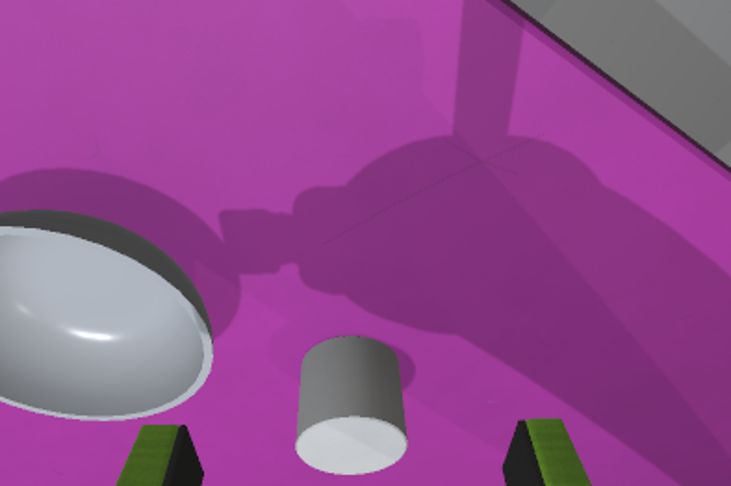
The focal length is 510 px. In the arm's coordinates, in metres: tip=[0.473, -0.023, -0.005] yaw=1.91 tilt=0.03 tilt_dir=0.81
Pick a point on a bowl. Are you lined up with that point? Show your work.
Bowl: at (56, 314)
Spot straight below the gripper: (349, 223)
Offset right in the picture ≈ -0.114 m
Offset up in the picture ≈ -0.038 m
Picture right, in the arm's axes = (cos(yaw), sin(yaw)) = (cos(1.91), sin(1.91)) = (-0.333, 0.943)
Picture up, in the arm's axes = (-sin(yaw), cos(yaw)) = (-0.943, -0.333)
Move = offset right × picture right + offset up × picture up = -0.114 × (-0.333, 0.943) + (-0.038) × (-0.943, -0.333) = (0.074, -0.095) m
New position = tip + move = (0.473, -0.023) + (0.074, -0.095) = (0.547, -0.118) m
Distance to move = √(0.074² + (-0.095)²) = 0.120 m
Lined up (within 0.02 m)? 0.120 ≥ 0.02, so no
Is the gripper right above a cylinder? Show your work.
Cylinder: at (351, 407)
Spot straight below the gripper: (349, 223)
Offset right in the picture ≈ -0.001 m
Offset up in the picture ≈ -0.059 m
Picture right, in the arm's axes = (cos(yaw), sin(yaw)) = (cos(1.91), sin(1.91)) = (-0.333, 0.943)
Picture up, in the arm's axes = (-sin(yaw), cos(yaw)) = (-0.943, -0.333)
Move = offset right × picture right + offset up × picture up = -0.001 × (-0.333, 0.943) + (-0.059) × (-0.943, -0.333) = (0.056, 0.019) m
New position = tip + move = (0.473, -0.023) + (0.056, 0.019) = (0.529, -0.004) m
Distance to move = √(0.056² + 0.019²) = 0.059 m
Lined up (within 0.02 m)? 0.059 ≥ 0.02, so no
